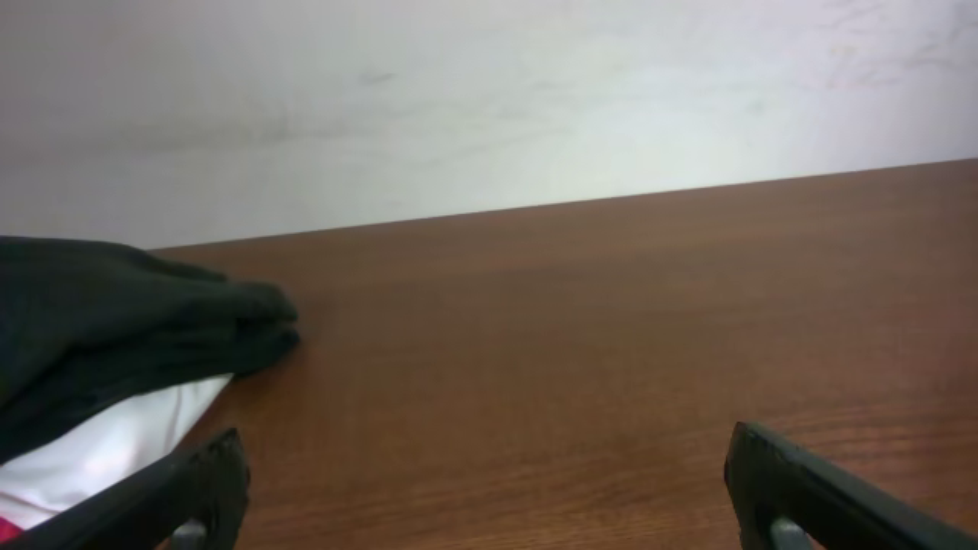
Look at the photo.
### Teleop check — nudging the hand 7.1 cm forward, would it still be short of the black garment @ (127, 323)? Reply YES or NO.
YES

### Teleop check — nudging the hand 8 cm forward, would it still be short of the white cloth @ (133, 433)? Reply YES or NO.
YES

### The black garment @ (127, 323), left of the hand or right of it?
Left

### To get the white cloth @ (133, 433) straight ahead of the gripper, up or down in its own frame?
Down

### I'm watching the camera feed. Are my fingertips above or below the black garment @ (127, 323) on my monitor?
Below

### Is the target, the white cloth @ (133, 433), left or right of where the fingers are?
Left

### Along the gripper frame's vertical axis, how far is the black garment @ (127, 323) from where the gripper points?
7.5 cm down

